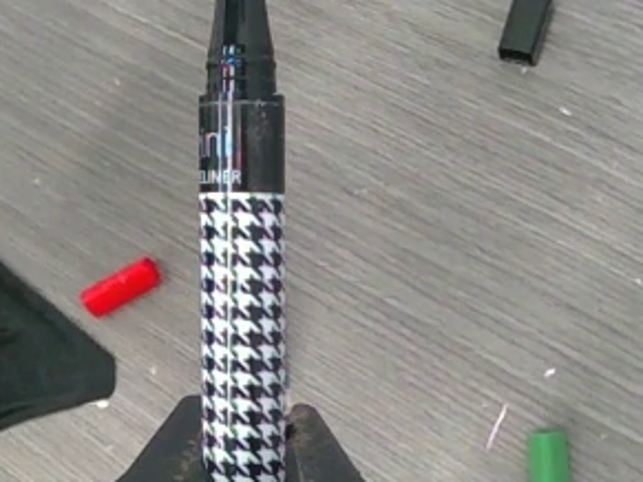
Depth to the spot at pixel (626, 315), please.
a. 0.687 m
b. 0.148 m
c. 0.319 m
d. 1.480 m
c
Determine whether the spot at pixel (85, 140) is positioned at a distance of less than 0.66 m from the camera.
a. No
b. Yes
b
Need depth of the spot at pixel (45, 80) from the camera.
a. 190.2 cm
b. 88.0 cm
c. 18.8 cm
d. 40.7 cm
d
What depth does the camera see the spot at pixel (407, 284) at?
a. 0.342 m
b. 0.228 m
a
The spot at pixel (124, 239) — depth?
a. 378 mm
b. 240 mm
a
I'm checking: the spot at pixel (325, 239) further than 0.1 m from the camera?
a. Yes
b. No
a
